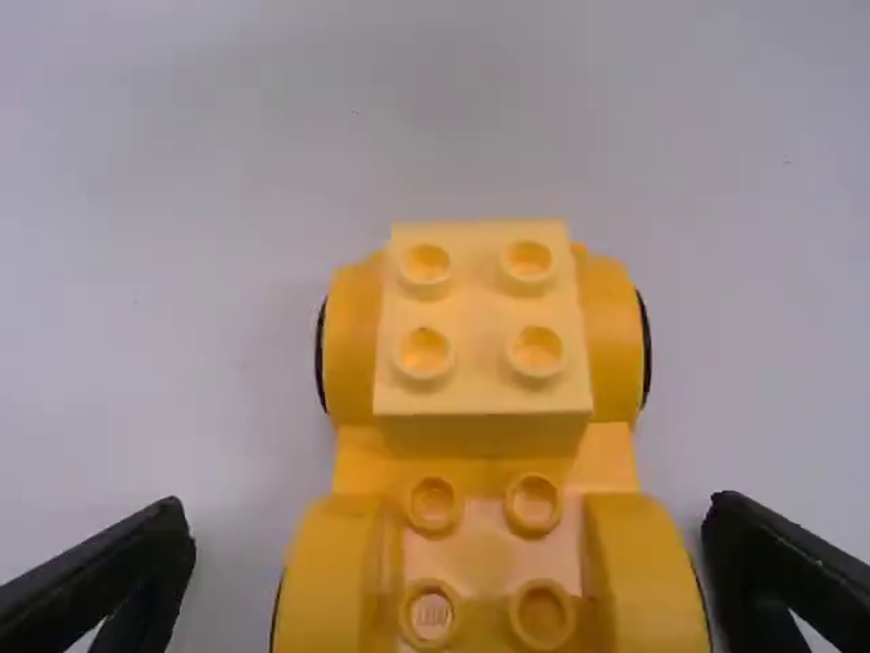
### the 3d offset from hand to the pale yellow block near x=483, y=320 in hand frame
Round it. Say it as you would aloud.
One centimetre right, then four centimetres up, then one centimetre forward

